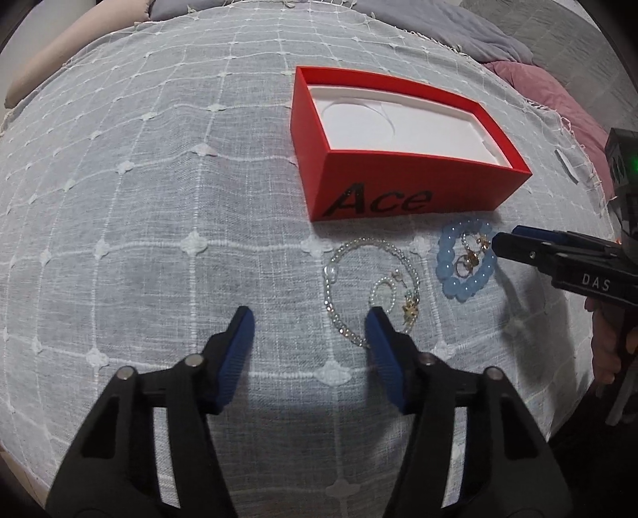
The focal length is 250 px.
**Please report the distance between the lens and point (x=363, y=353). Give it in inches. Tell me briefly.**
Estimated at 4.6 in.

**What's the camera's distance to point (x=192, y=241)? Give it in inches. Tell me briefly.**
Looks like 5.1 in.

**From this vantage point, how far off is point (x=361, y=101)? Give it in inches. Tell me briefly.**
Looks like 5.9 in.

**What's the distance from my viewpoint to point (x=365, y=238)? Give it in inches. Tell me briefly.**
Roughly 5.7 in.

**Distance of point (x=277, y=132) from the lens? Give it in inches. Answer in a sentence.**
It's 6.9 in away.

